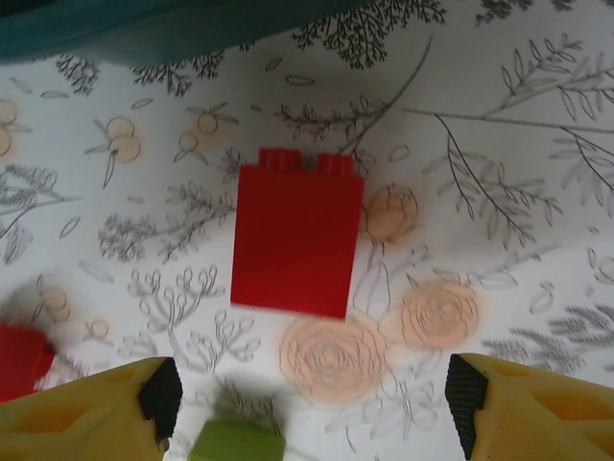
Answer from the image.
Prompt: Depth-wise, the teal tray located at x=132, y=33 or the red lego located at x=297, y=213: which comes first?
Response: The teal tray

